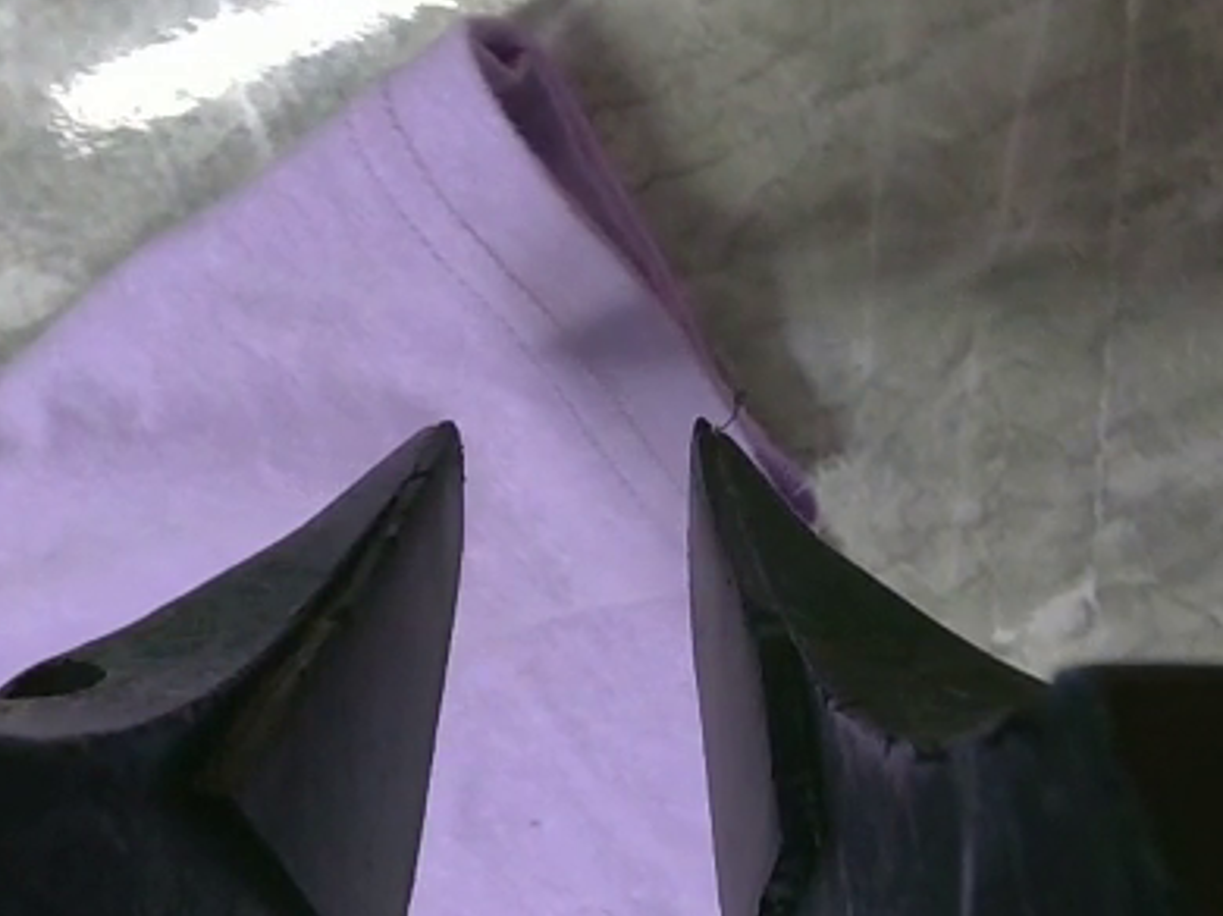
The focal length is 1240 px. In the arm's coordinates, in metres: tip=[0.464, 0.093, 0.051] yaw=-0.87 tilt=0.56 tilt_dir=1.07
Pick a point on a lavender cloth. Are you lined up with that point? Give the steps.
Lavender cloth: at (446, 258)
Spot straight below the gripper: (616, 380)
Offset right in the picture ~ -0.021 m
Offset up in the picture ~ 0.019 m
Picture right, in the arm's axes = (cos(yaw), sin(yaw)) = (cos(-0.87), sin(-0.87)) = (0.645, -0.764)
Picture up, in the arm's axes = (-sin(yaw), cos(yaw)) = (0.764, 0.645)
Move = offset right * picture right + offset up * picture up = -0.021 * (0.645, -0.764) + 0.019 * (0.764, 0.645) = (0.001, 0.028) m
Target = tip + move = (0.464, 0.093) + (0.001, 0.028) = (0.465, 0.121) m
Length of the move = sqrt(0.001**2 + 0.028**2) = 0.028 m
Lined up (within 0.02 m)? 0.028 >= 0.02, so no
